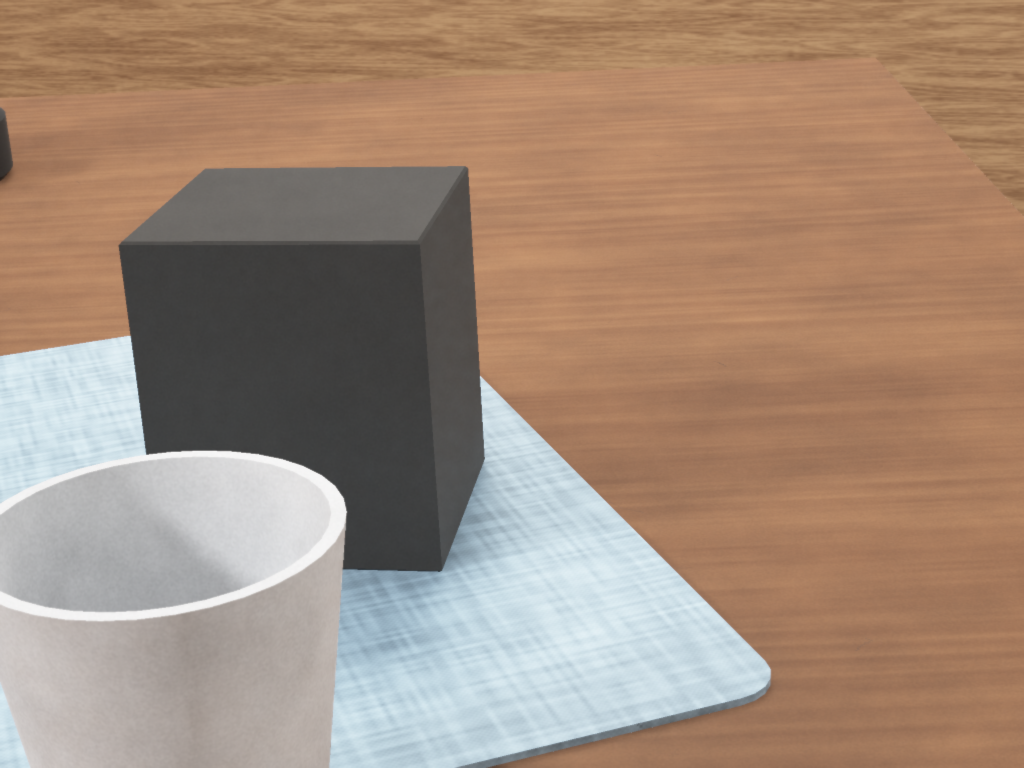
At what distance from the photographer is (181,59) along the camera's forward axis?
350.0cm

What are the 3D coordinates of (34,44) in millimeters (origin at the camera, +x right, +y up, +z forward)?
(-940, 669, 3582)

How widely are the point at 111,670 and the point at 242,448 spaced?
0.176 metres

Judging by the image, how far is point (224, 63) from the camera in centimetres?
347.6

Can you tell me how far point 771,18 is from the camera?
10.296ft

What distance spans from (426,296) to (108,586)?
0.129 metres

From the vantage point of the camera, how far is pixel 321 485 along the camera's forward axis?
0.373 meters

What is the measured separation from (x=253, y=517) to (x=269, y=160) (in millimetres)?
593

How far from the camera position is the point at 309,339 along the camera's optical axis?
487mm

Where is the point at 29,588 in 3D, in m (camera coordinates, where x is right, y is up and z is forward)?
(-0.099, -0.042, 0.374)

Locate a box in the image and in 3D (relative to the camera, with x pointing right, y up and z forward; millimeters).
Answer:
[320,339], at (-51, 12, 486)

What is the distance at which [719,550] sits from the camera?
517 mm

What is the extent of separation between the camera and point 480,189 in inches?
34.92

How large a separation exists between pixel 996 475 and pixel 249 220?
238 millimetres

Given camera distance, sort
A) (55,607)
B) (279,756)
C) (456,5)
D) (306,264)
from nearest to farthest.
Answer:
(279,756)
(55,607)
(306,264)
(456,5)

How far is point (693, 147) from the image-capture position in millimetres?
944

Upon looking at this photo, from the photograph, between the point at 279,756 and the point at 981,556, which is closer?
the point at 279,756

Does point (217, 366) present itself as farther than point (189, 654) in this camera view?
Yes
